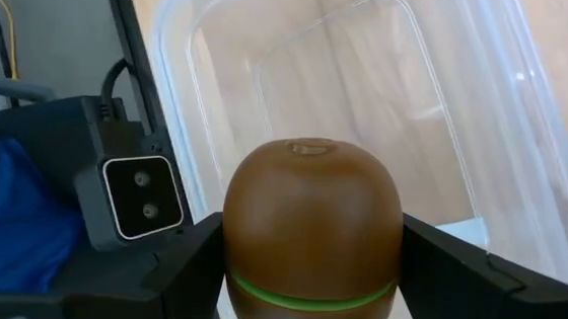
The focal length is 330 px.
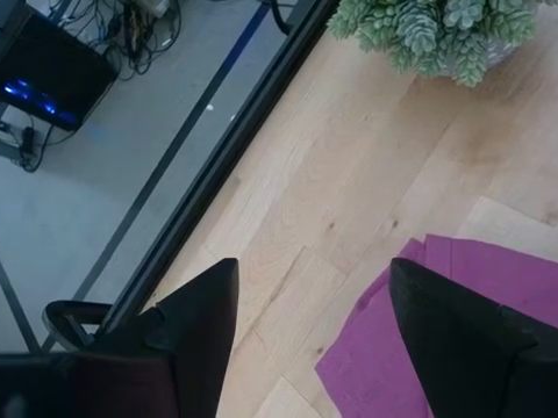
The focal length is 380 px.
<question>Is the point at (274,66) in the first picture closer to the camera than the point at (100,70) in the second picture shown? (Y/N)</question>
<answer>Y</answer>
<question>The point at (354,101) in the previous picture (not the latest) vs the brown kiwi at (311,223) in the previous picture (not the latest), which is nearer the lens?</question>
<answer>The brown kiwi at (311,223) in the previous picture (not the latest)</answer>
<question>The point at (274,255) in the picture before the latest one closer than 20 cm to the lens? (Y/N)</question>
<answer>Y</answer>
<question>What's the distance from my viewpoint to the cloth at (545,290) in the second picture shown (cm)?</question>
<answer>19.4 cm</answer>
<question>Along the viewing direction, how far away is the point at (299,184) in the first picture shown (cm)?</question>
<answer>8.3 cm</answer>
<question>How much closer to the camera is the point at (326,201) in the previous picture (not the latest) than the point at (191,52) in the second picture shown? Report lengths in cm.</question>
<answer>177.5 cm</answer>
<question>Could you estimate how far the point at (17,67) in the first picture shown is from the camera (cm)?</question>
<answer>168.0 cm</answer>
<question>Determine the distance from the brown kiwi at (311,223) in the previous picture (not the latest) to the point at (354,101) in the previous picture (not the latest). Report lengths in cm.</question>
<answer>9.4 cm</answer>
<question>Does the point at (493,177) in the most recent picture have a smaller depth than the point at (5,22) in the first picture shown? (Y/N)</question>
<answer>Y</answer>
